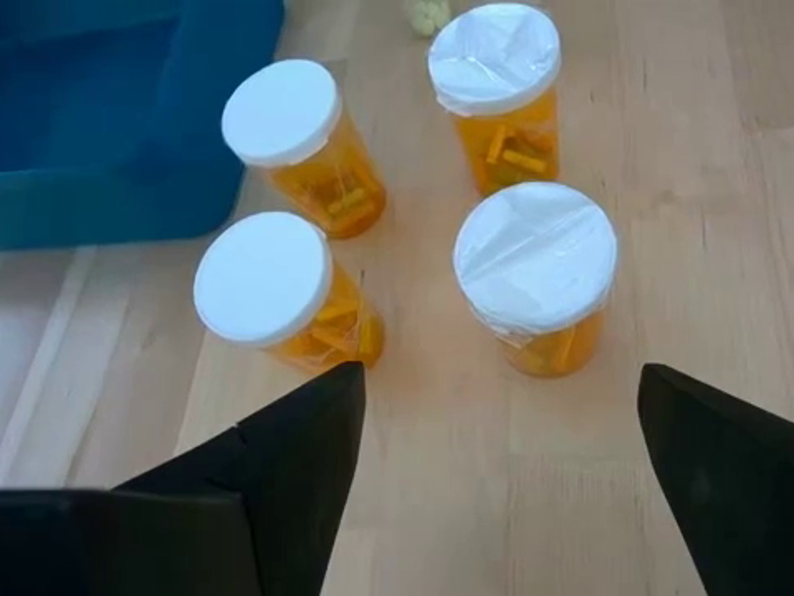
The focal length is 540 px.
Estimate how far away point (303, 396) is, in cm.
9.1
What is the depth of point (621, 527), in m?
0.177
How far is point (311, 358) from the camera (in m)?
0.187
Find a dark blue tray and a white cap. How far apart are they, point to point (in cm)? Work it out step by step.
Dark blue tray: at (76, 88), depth ≈ 34.2 cm
White cap: at (497, 48), depth ≈ 18.3 cm
Offset in the image plane ≈ 26.2 cm
Depth offset = 34.2 - 18.3 = 15.9 cm
Distance = √(offset in the image plane² + depth offset²) = √(26.2² + 15.9²) = 30.6 cm
